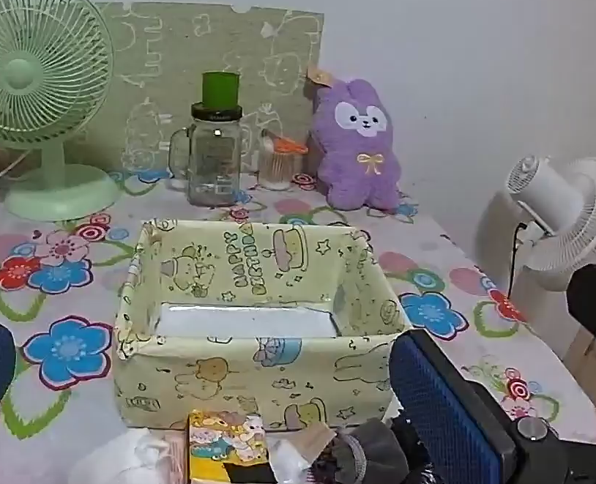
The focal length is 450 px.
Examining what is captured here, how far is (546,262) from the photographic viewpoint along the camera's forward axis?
81.0 centimetres

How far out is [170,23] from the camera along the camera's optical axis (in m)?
0.622

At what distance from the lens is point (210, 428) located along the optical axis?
273mm

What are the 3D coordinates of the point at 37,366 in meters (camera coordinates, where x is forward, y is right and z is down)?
(0.327, -0.214, 0.112)

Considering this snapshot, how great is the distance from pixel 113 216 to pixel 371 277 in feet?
1.245

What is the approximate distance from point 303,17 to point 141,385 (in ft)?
2.042

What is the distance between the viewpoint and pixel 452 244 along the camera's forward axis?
24.83 inches

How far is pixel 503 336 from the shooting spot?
1.502 feet

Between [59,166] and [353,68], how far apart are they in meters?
0.509

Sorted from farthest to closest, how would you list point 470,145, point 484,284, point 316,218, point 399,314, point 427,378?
point 470,145, point 316,218, point 484,284, point 399,314, point 427,378

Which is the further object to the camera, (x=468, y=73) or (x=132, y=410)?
(x=468, y=73)

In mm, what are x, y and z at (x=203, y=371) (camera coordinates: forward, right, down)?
(267, -56, 81)

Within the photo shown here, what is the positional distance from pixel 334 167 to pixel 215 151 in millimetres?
186

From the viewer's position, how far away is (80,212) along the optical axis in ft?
1.840

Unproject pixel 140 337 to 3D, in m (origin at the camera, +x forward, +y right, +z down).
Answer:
(0.250, -0.090, 0.058)

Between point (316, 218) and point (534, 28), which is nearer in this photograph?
point (316, 218)

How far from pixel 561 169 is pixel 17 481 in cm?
104.5

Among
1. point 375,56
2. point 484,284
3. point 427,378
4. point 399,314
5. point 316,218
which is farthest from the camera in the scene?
point 375,56

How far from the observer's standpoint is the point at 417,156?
0.857 m

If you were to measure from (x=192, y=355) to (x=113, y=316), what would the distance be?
0.609 ft

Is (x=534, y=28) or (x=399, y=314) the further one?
(x=534, y=28)

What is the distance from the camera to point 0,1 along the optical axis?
35.6 centimetres

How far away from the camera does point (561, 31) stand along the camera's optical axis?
2.659ft
